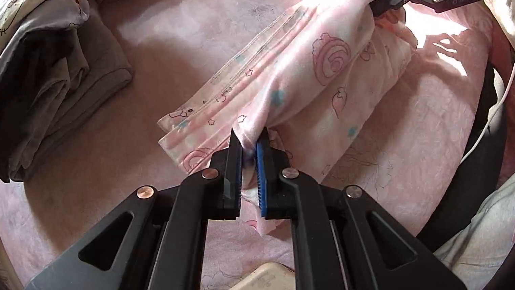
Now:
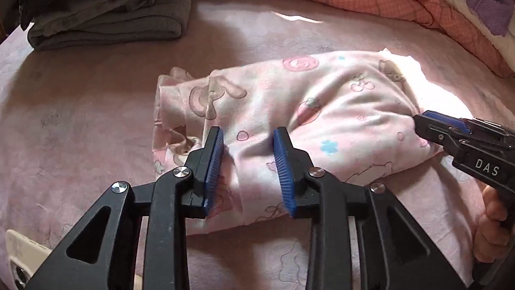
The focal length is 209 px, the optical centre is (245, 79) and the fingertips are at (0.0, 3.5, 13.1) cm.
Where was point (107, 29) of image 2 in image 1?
[70, 117]
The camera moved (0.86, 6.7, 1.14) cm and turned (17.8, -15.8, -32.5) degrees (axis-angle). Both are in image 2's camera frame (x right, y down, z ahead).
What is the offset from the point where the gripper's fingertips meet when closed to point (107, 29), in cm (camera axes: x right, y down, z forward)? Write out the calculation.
Match in image 1: (70, 117)
Lens distortion: too large to triangulate
Depth ≈ 22.8 cm
Right of the camera ≈ -18.3 cm
Down from the camera ≈ -6.6 cm
From the fingertips = (right, down, depth) − fingertips = (-18.3, -6.6, 22.8) − (0.0, 3.5, 13.1) = (-18.3, -10.1, 9.7) cm
Would closing now pinch that exact spot? no
